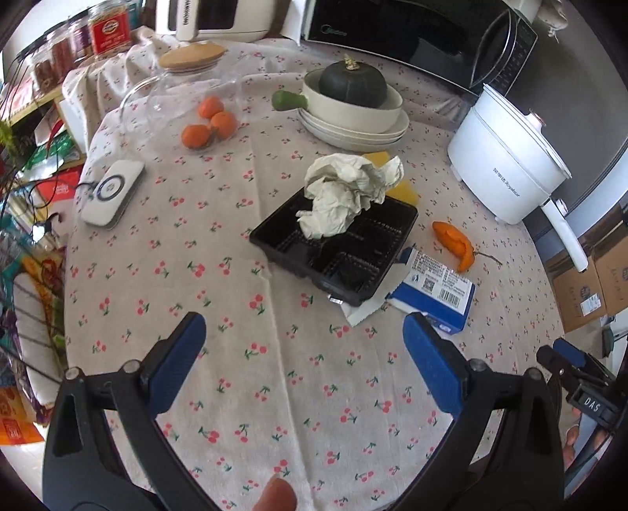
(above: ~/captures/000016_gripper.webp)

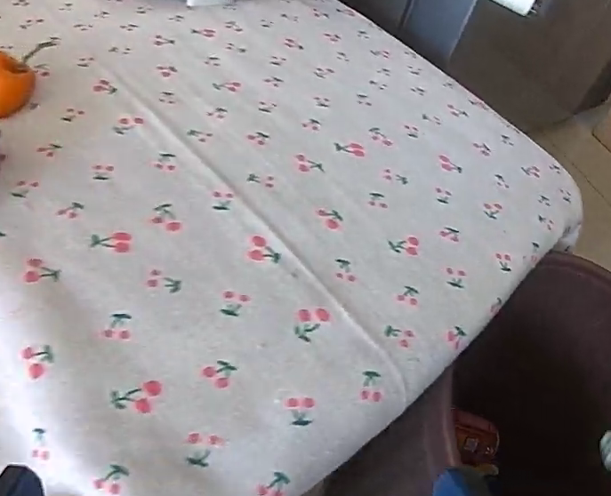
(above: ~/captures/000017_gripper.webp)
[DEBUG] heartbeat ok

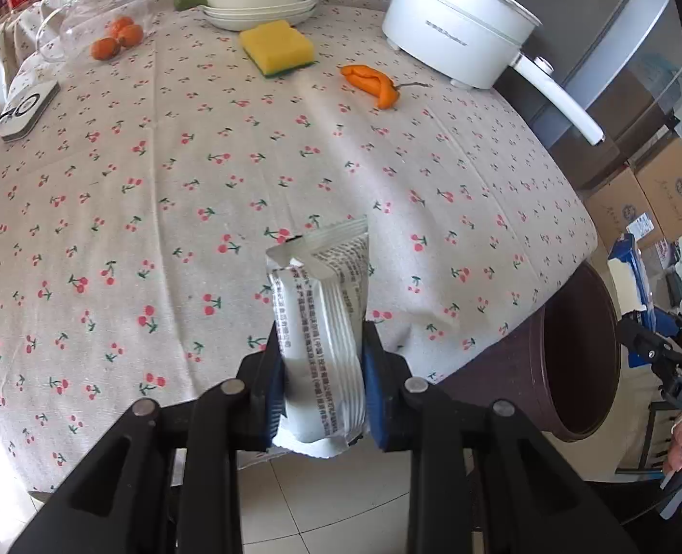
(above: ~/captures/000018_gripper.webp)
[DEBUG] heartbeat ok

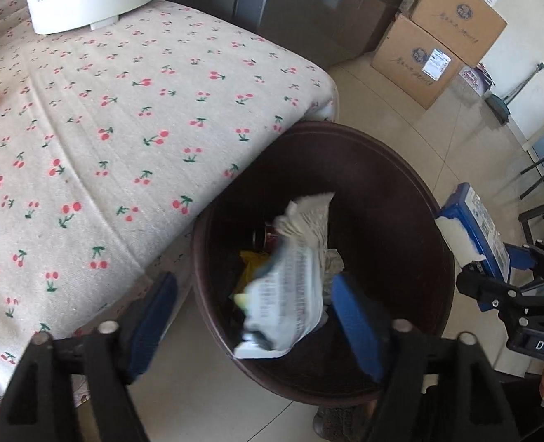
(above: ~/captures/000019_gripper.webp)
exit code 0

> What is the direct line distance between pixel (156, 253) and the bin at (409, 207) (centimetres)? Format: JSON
{"value_cm": 26.7}
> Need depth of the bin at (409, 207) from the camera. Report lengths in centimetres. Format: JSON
{"value_cm": 26.7}
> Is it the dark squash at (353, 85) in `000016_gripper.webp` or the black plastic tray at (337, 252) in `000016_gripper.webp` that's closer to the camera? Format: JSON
{"value": "black plastic tray"}
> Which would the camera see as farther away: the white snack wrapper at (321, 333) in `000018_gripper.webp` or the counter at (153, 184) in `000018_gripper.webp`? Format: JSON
{"value": "counter"}
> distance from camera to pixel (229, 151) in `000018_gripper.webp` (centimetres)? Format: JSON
{"value_cm": 21.6}
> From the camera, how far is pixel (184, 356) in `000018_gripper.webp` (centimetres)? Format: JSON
{"value_cm": 15.7}
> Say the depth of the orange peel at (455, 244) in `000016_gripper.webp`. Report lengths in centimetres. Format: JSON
{"value_cm": 25.0}
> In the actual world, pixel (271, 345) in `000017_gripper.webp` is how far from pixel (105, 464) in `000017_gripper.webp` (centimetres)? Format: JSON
{"value_cm": 8.1}
